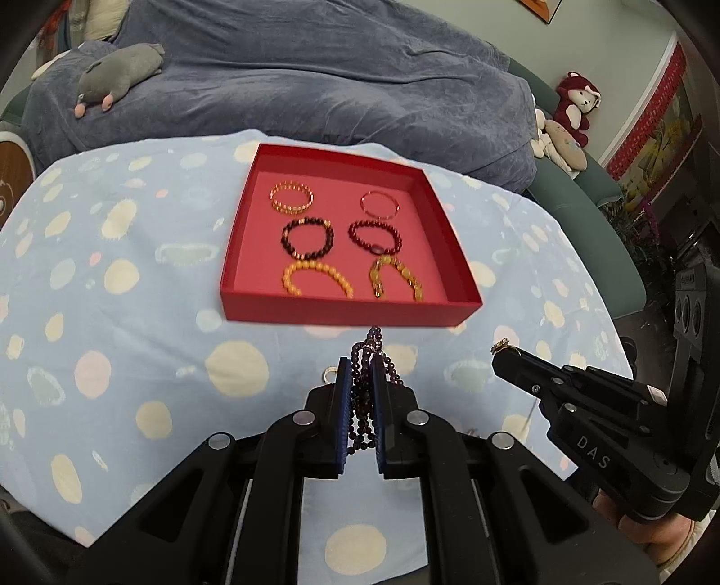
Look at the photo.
How far are pixel x=364, y=256 and pixel x=223, y=354 from each other? [cm] -> 18.5 cm.
What's the range from the camera to pixel x=228, y=176? [cm] -> 33.1 cm.
Check: pixel x=363, y=245 nearer than 20 cm to camera? True or false? -> False.
What's the as-the-crow-flies distance from pixel x=363, y=245 to pixel x=228, y=176? [cm] -> 21.7 cm.
Give the depth of pixel x=468, y=241 relative to the camera. [cm] -> 39.9 cm.
